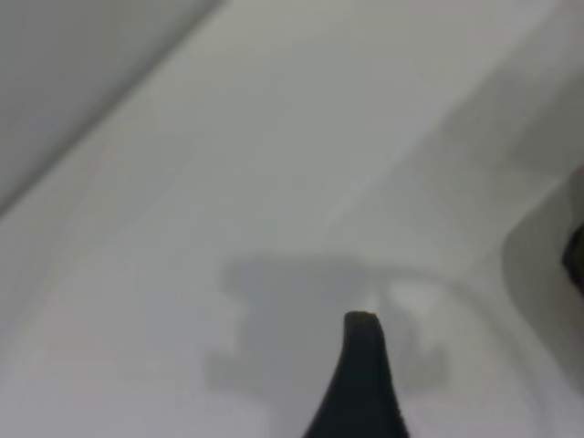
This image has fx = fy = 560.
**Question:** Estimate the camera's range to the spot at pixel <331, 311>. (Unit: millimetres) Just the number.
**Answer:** 407

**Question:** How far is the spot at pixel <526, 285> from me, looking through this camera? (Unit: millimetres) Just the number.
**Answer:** 399

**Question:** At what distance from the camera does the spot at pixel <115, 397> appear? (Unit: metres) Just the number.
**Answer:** 0.411

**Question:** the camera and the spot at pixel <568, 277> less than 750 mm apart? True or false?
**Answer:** True.

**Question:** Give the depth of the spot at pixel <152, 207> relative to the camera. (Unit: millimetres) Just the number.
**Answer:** 428

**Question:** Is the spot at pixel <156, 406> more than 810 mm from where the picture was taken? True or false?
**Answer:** False.

